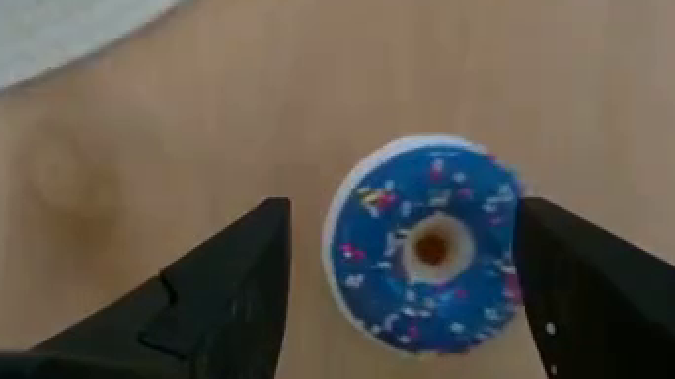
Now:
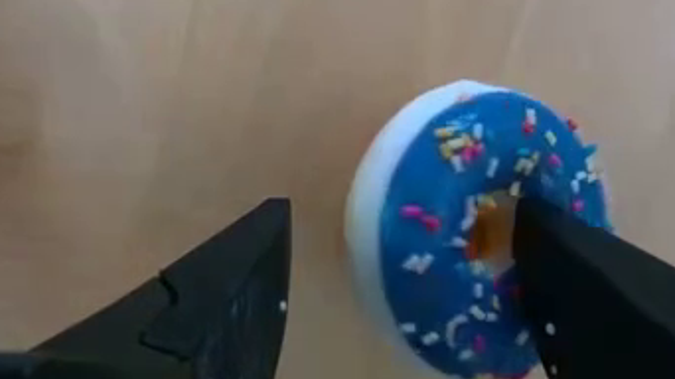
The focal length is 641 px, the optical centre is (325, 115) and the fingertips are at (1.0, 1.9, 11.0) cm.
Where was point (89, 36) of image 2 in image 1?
[150, 128]
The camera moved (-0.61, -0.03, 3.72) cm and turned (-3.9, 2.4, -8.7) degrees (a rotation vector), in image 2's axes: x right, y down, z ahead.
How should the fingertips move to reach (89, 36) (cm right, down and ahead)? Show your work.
Match in image 1: (150, 128)
Lens distortion: small
Without the rotation = (150, 128) rotated by (3.9, -2.4, 8.7) degrees = (124, 55)
Parallax in x = 124 - 89 = 35 px
Pixels from centre = 124 - 325 = -201 px
Depth = (focal length * move right - pixels from centre * move ahead) / parallax = (641 * (-0.61) - (-201) * 3.72) / 35 = (-391.01 - (-747.72)) / 35 = 356.71 / 35 = 10.2 cm
Right of the camera = (x - centre x) * depth / focal length = (89 - 325) * 10.2 / 641 = -3.8 cm
Down from the camera = (y - centre y) * depth / focal length = (36 - 115) * 10.2 / 641 = -1.3 cm
Offset = (right, down, depth) - fingertips = (-3.8, -1.3, 10.2) - (1.0, 1.9, 11.0) = (-4.8, -3.2, -0.8) cm
Between the fingers? no
